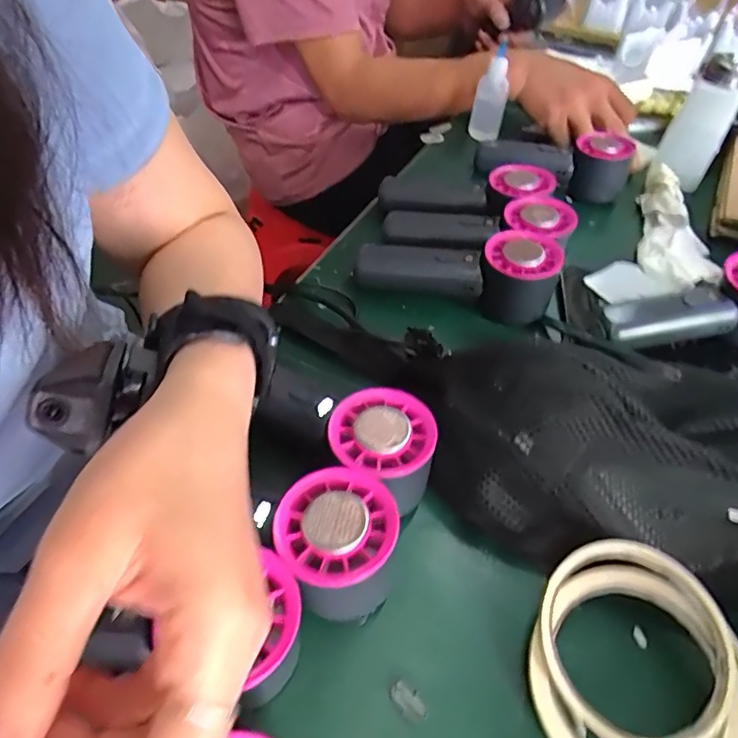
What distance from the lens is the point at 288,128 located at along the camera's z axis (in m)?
0.789

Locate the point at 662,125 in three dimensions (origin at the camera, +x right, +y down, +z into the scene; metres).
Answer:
(0.386, -0.321, 0.699)

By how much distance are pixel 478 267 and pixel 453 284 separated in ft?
0.074

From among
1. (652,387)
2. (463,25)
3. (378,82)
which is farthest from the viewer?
(463,25)

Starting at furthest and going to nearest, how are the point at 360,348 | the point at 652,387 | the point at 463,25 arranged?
the point at 463,25, the point at 360,348, the point at 652,387

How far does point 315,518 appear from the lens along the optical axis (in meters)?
0.245

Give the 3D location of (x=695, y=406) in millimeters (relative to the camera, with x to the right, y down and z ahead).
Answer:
(199, 23, 323)

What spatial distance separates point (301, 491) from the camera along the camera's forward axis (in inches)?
10.18

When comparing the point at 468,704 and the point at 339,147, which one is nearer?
the point at 468,704

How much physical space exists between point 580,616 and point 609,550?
4.1 cm

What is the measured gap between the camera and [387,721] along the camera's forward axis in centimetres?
24.0

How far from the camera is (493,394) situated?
0.303 m

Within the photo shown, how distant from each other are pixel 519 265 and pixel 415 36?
0.743 meters

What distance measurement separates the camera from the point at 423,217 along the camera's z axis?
1.515 ft

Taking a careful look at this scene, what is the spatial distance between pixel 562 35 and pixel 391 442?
897 mm

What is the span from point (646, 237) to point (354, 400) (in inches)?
14.25

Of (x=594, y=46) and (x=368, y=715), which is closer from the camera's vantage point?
(x=368, y=715)

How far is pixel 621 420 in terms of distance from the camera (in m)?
0.288

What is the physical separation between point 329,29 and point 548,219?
0.444m

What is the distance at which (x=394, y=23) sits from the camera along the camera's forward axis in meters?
0.971

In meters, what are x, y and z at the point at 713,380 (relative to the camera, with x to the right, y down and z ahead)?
(0.223, 0.007, 0.343)

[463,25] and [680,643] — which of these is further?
[463,25]

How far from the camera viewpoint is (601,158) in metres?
0.529
